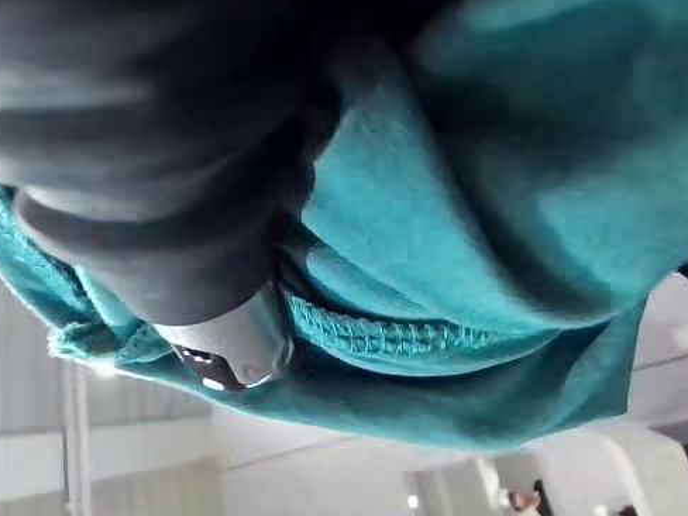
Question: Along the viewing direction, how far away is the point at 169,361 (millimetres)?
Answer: 121 mm

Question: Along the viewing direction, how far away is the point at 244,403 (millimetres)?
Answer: 121 mm

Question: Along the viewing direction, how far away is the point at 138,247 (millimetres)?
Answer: 68 mm

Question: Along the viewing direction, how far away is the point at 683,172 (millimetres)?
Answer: 68 mm

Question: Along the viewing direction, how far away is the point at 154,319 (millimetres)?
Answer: 86 mm

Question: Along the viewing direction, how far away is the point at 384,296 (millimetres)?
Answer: 94 mm

